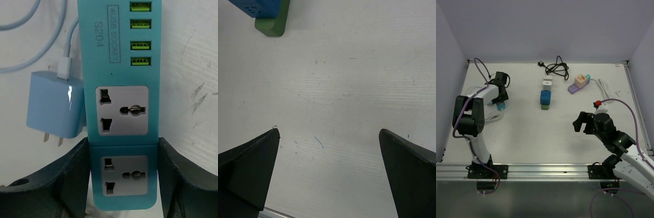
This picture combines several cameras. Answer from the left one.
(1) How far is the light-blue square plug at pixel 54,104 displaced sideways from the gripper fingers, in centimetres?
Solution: Left by 5.2 centimetres
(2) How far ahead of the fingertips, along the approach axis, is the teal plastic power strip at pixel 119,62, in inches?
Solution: Around 0.6 inches
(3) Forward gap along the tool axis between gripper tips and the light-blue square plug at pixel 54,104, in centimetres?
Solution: Around 1.6 centimetres
